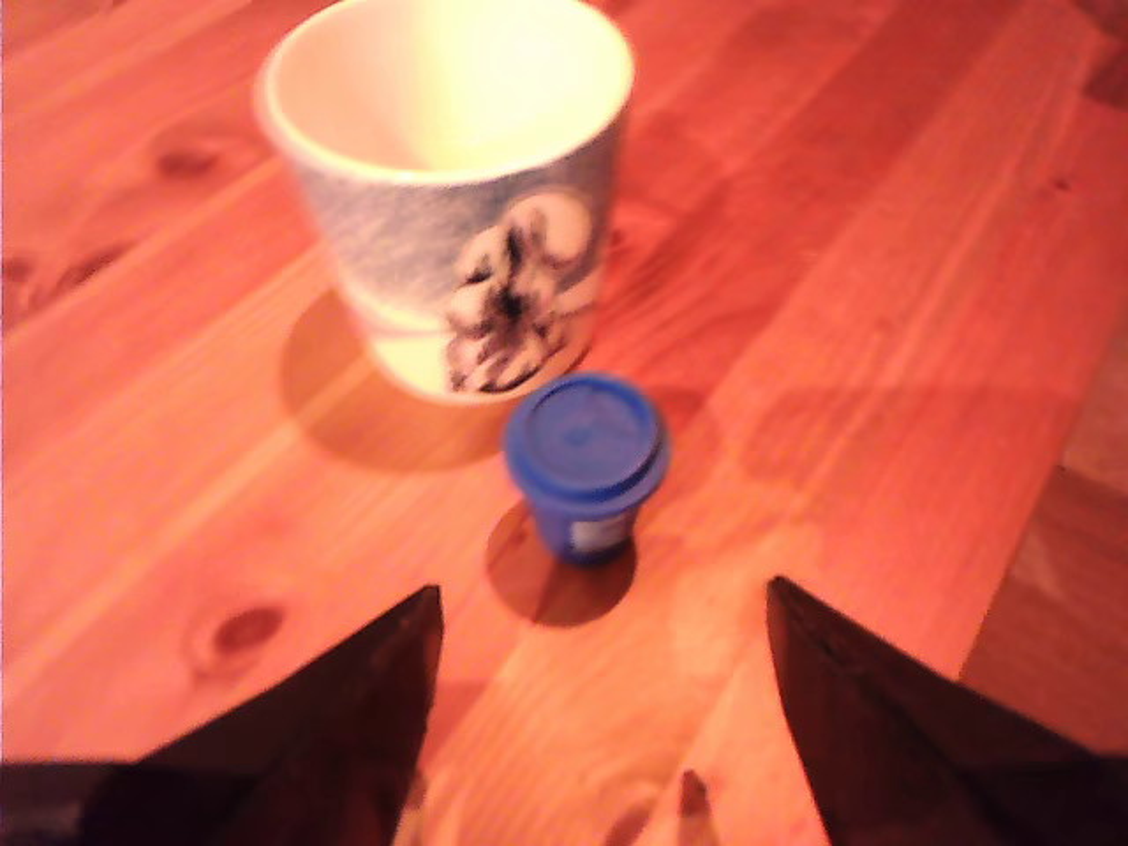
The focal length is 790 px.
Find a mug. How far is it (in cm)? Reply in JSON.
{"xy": [448, 196], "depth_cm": 16.1}
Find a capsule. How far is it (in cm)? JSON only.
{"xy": [589, 462], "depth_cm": 16.7}
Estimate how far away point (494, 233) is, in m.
0.172
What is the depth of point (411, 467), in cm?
21.5
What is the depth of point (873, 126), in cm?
30.2
